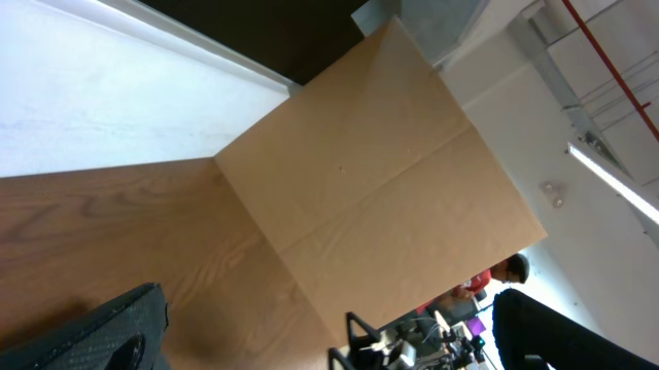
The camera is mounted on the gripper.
how wide the tan cardboard sheet at pixel (378, 194) is? (in metres) Roughly is fine.
Around 0.76 m across.

What's the distance to the tan cardboard sheet at pixel (378, 194) from the camera position? (in metres) Roughly is fine.
It's 1.09 m away.

